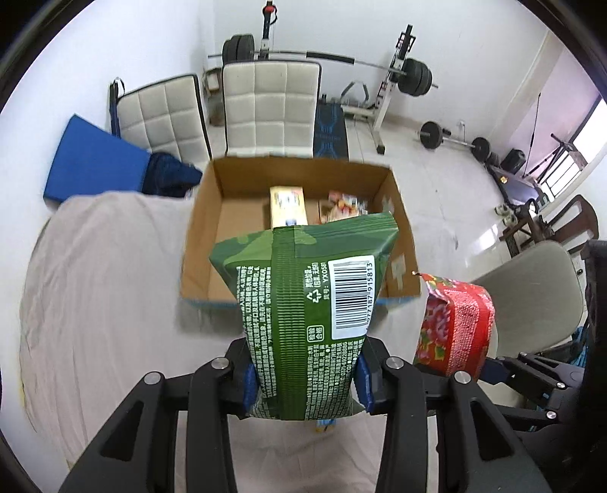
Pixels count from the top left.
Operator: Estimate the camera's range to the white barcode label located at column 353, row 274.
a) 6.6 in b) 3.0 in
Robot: b) 3.0 in
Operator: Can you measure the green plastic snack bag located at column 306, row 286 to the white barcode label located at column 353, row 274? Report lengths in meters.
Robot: 0.016 m.
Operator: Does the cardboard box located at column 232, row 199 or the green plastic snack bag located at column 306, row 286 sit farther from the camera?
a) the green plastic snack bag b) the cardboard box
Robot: b) the cardboard box
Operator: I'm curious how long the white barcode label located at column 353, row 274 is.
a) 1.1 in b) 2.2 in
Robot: a) 1.1 in
